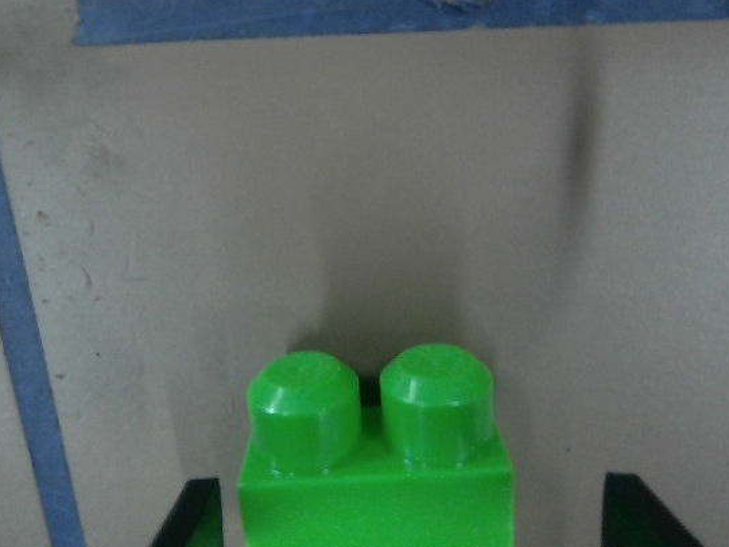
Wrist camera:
> What's the distance from my viewpoint to the green brick at pixel (376, 508)?
14.5 centimetres.
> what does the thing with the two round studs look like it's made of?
it looks like it's made of shiny plastic.
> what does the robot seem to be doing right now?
it seems to be lining up its gripper to pick up a toy block.
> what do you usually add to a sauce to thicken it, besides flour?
cornstarch
> Guess how far the point at (468, 217) is from the lens.
15.2 centimetres.
> Of the point at (574, 385) and the point at (444, 453), is the latter farther from the camera? Yes or no?
No.
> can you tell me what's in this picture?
a green toy block with two studs sits between dark gripper fingertips on a grayish-tan surface, with strips of blue tape along the top and left.
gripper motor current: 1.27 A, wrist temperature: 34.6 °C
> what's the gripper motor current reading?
1.27 A
> Roughly how far is the green brick at pixel (376, 508) from the point at (493, 6) in the actual scene?
11.6 centimetres.
